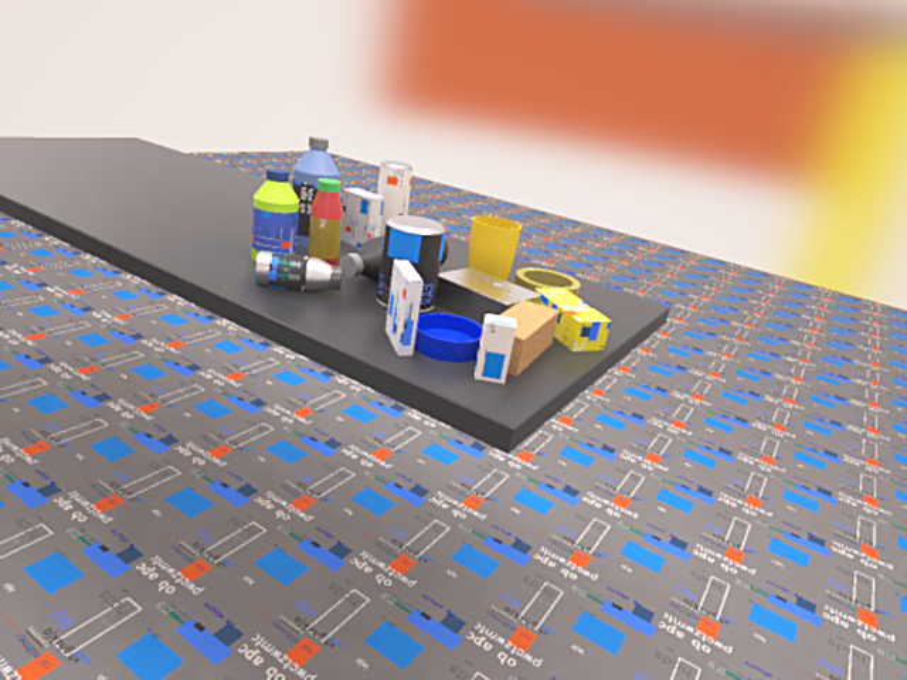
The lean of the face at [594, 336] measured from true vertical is 0°.
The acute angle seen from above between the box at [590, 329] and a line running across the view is 69°.
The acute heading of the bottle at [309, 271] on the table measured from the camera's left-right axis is 5°.
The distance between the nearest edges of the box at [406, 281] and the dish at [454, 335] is 0.005 m.
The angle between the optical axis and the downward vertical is 67°.
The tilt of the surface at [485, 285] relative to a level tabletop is 0°.
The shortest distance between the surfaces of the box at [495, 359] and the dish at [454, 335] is 0.019 m.
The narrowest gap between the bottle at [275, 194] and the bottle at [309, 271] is 0.067 m.
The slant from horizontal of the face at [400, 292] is 89°.
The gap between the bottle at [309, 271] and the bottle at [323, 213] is 0.075 m.
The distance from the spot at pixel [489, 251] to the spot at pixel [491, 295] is 0.119 m.
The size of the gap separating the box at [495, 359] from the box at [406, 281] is 0.069 m.
